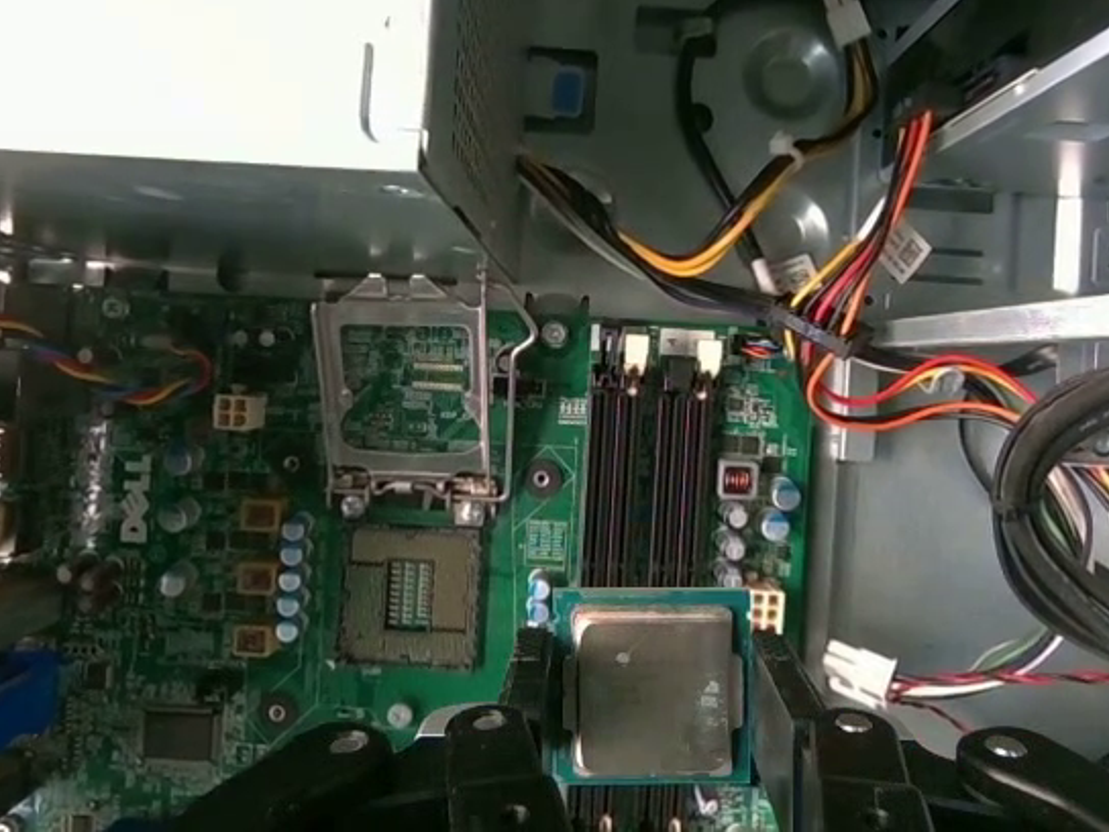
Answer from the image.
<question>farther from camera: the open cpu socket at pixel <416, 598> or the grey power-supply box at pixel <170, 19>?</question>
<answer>the open cpu socket</answer>
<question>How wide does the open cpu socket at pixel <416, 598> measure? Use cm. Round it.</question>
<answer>4 cm</answer>
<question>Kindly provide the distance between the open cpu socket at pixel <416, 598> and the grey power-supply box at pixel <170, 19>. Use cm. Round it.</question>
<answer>18 cm</answer>
